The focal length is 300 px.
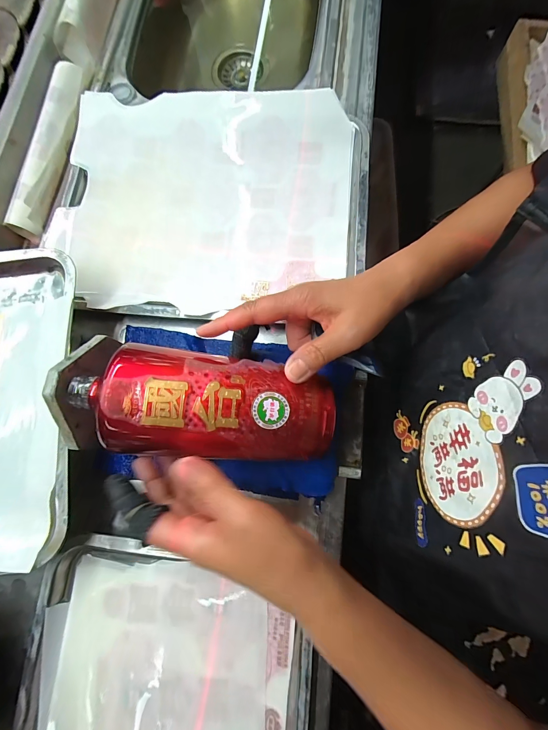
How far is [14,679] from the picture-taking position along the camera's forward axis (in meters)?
0.297

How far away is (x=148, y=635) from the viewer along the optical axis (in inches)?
11.33

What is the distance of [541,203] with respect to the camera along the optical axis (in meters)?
0.198

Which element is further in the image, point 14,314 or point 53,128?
point 53,128

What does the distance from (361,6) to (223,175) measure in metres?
0.346

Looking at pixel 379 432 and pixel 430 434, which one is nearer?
pixel 430 434

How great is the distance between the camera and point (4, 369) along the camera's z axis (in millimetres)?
314

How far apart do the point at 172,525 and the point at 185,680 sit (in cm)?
19.8

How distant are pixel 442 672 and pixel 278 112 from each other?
577 mm

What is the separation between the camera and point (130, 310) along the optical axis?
0.352m

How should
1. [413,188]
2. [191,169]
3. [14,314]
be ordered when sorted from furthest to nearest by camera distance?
[413,188]
[191,169]
[14,314]

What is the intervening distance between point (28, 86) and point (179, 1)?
43.9 cm

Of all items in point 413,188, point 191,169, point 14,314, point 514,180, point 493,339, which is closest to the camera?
point 493,339

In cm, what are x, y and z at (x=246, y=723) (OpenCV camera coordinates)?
(-2.4, 31.5, 26.7)

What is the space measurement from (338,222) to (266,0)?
556mm

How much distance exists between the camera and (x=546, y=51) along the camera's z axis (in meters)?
0.668

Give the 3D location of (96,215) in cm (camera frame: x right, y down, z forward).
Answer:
(-23.2, -19.6, 39.9)

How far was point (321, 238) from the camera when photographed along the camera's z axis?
14.55 inches

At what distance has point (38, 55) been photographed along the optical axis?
0.456 meters

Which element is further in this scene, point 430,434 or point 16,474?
point 16,474

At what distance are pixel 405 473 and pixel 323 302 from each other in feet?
0.587

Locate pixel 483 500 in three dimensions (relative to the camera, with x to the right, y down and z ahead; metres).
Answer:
(0.136, 0.088, 0.197)

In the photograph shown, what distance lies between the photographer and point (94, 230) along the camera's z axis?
395 millimetres
